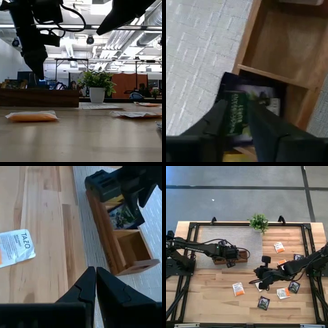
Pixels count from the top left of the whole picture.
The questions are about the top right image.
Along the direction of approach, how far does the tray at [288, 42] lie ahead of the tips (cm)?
7.7cm in the pointing direction.
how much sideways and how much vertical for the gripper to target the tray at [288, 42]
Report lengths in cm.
Jog 6.1cm to the right and 4.1cm up.
